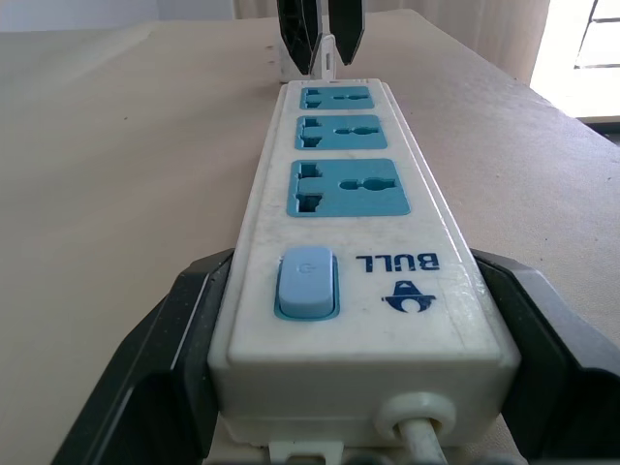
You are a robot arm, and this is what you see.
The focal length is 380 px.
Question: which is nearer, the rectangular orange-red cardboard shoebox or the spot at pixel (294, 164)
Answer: Not in frame.

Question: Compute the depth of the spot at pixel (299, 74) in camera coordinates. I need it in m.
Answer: Around 0.294 m.

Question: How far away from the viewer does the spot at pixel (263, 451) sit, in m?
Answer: Around 0.084 m.

